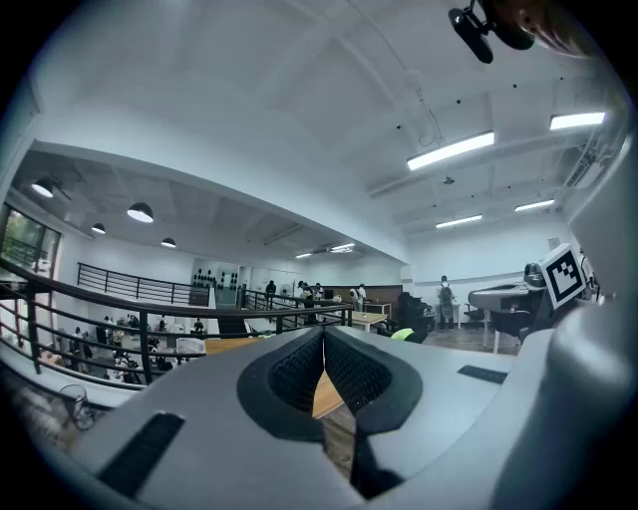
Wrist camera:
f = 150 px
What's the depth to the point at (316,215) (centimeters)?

205.8 centimeters.

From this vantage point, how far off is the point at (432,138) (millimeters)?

1864 millimeters, roughly.

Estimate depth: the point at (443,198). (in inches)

Around 126.4 inches.

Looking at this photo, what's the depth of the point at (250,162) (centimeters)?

146.9 centimeters or so.

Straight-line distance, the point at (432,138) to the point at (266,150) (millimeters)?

2702 millimeters or so.

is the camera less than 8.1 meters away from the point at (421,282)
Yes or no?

yes

